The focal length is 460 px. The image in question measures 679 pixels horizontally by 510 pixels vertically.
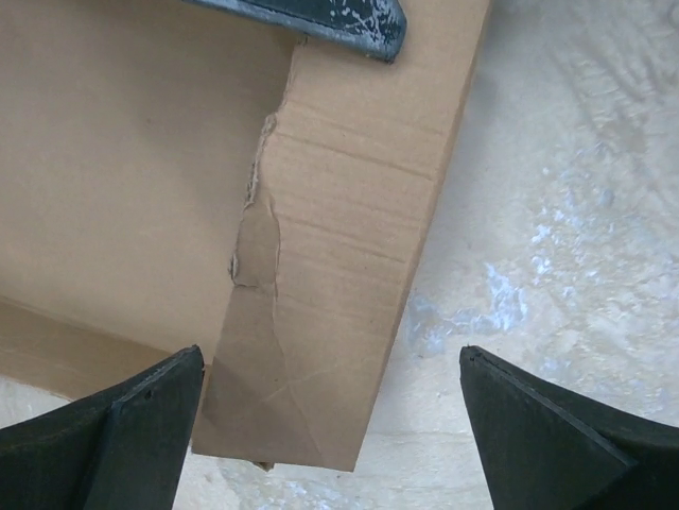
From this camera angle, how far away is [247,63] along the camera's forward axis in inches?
8.74

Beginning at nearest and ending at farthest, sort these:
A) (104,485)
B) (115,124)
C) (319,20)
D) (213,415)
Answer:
(104,485)
(319,20)
(213,415)
(115,124)

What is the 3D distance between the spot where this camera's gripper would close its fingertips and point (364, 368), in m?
0.022

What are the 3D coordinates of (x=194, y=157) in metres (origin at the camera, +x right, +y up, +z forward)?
(-0.072, 0.048, 0.228)

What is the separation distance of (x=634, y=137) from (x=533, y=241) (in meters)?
0.062

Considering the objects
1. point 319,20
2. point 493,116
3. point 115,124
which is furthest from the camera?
point 115,124

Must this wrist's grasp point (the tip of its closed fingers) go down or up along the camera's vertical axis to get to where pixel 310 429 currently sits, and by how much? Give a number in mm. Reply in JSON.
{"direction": "down", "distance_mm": 34}

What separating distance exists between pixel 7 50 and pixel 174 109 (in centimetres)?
9.9

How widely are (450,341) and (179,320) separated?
136 mm

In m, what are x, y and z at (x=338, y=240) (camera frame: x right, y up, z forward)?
(0.000, 0.005, 0.159)

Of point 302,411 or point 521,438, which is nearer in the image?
point 521,438

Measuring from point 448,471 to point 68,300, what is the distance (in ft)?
0.703

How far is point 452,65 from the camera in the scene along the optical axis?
0.149 metres

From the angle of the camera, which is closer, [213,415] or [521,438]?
[521,438]

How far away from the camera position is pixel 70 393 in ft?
0.612

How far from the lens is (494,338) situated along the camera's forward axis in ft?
0.704

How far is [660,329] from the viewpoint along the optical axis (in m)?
0.205

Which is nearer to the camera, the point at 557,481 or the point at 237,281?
the point at 557,481

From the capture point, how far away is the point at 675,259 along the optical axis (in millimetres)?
202

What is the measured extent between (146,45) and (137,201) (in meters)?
0.078

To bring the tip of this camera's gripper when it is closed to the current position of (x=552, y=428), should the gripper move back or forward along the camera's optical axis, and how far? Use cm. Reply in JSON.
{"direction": "back", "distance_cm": 6.2}

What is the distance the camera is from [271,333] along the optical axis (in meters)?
0.160

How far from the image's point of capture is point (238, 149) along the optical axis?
0.739ft

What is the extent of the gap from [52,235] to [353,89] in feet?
0.610

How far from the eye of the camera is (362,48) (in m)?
0.143

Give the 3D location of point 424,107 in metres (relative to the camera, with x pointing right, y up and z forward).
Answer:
(0.028, 0.048, 0.152)

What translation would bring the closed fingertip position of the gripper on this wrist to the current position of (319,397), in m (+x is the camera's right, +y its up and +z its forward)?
(-0.004, -0.023, 0.015)
